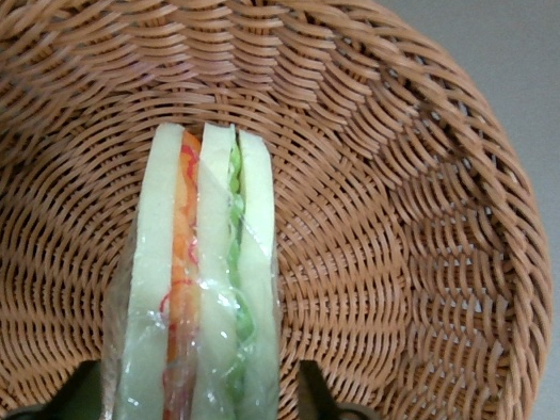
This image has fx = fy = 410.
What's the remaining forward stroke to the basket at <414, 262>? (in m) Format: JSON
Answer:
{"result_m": 0.042}
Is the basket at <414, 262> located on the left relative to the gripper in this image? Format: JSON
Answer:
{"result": false}
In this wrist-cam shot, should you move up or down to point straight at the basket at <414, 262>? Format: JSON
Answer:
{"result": "up"}
